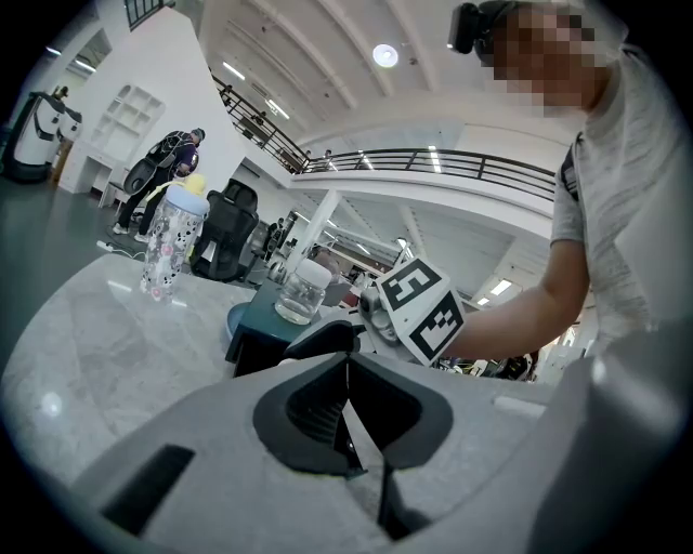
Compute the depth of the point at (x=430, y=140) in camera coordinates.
275 cm

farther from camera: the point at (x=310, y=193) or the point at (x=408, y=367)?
the point at (x=310, y=193)

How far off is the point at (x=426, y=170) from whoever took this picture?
253 cm

